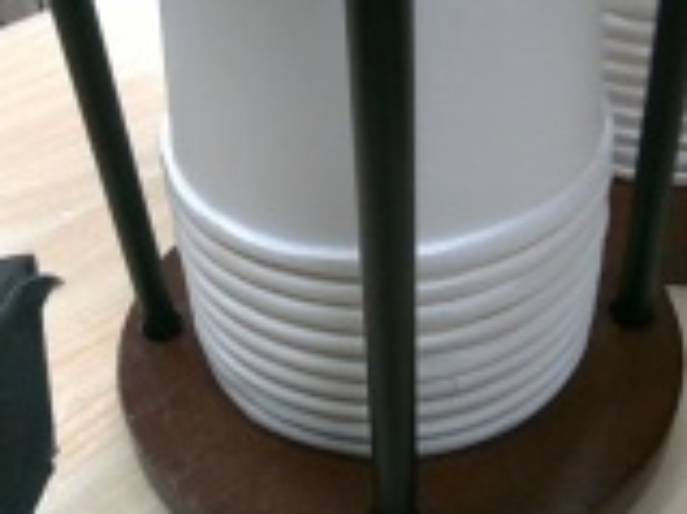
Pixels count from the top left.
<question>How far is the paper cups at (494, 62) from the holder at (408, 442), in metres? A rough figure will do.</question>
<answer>0.05m</answer>
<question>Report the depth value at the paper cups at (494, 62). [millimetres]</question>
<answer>119mm</answer>
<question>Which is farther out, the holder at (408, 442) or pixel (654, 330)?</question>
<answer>pixel (654, 330)</answer>
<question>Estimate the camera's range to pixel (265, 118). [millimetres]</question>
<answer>123mm</answer>
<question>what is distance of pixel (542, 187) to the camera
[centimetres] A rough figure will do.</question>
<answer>13cm</answer>
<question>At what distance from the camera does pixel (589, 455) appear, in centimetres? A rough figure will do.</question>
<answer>16cm</answer>
